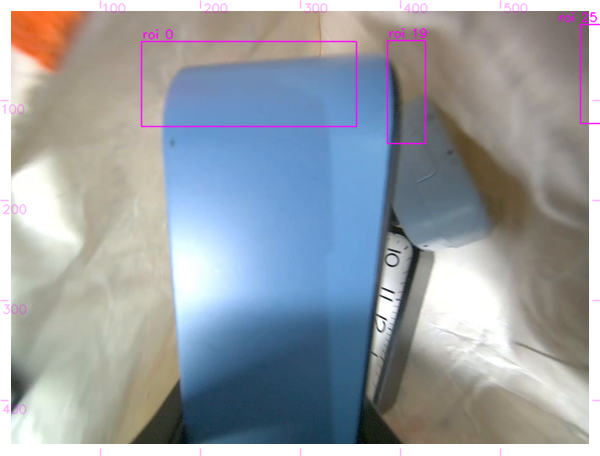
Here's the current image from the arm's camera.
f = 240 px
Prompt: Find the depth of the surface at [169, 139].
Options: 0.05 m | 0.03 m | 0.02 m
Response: 0.05 m

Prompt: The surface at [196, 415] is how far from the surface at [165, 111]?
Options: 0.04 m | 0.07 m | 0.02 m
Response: 0.07 m

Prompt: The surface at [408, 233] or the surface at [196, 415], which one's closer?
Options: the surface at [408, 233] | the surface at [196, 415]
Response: the surface at [196, 415]

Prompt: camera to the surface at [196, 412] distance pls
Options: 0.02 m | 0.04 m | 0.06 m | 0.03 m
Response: 0.06 m

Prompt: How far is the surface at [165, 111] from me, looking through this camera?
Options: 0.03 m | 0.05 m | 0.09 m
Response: 0.05 m

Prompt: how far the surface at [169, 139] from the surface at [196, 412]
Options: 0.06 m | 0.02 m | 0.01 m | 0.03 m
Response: 0.06 m

